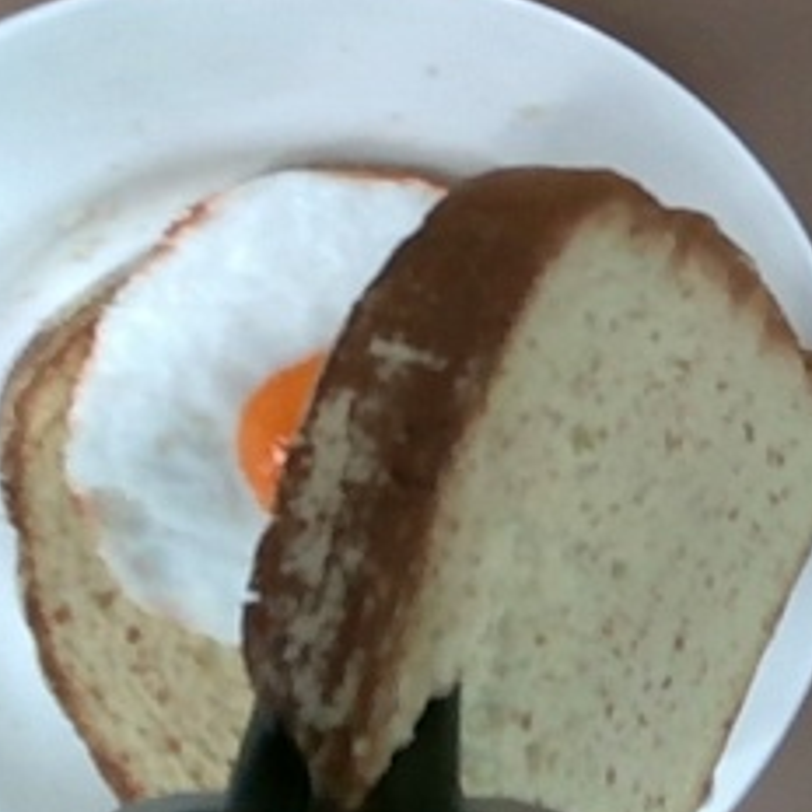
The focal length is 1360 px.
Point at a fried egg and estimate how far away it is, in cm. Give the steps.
Pixel: (211, 344)
Endpoints: (119, 583), (308, 169)
Size in pixels = √((308 − 119)² + (583 − 169)²) = 455 px
Actual size ≈ 7.8 cm
Depth = focal length × actual size ÷ size in pixels = 1360 × 7.8 ÷ 455 = 23.3 cm
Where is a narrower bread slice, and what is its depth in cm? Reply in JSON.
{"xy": [575, 449], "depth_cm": 14.8}
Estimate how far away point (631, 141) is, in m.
0.24
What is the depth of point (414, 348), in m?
0.14
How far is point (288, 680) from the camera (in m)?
0.13
